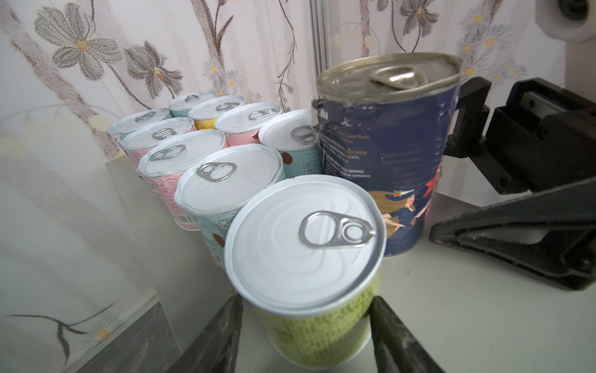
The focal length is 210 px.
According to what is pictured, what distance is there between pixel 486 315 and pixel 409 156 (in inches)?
3.66

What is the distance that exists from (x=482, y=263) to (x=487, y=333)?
1.61 inches

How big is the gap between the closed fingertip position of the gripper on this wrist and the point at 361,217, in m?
0.04

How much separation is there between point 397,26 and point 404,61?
23.15 inches

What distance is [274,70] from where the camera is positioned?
654mm

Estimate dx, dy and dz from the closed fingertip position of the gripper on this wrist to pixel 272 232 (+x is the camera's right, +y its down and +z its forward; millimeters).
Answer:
(-14, -30, 0)

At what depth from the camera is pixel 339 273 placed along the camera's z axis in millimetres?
78

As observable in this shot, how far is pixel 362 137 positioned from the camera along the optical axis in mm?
95

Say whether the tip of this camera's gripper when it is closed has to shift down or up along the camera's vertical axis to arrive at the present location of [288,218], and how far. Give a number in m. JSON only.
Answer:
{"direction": "up", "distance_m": 0.035}

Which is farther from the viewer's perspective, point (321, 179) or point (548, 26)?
point (548, 26)

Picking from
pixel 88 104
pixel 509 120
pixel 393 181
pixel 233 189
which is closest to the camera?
pixel 393 181

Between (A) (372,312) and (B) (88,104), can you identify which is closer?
(A) (372,312)

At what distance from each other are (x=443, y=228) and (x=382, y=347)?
70mm

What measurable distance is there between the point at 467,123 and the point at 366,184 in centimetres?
13.4

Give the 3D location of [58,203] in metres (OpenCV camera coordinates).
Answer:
(-0.461, 0.034, 0.388)

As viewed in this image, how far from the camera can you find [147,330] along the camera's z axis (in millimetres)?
481

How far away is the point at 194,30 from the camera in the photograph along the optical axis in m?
0.47

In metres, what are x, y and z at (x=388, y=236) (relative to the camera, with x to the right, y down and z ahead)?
(0.051, 0.030, 0.127)

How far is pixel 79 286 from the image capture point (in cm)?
44.3

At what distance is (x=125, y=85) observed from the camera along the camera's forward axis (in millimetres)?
411

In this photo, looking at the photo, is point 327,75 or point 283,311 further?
point 327,75

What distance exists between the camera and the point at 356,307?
0.08 meters

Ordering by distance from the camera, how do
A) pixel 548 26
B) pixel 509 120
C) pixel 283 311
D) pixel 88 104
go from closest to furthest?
1. pixel 283 311
2. pixel 509 120
3. pixel 88 104
4. pixel 548 26

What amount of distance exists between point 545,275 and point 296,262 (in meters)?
0.14

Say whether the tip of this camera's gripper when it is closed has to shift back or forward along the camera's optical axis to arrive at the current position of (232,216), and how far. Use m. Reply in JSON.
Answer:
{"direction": "forward", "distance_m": 0.028}

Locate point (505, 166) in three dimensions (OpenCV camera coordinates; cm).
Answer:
(15.7, -1.3, 16.2)

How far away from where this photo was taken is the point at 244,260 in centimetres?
8.5
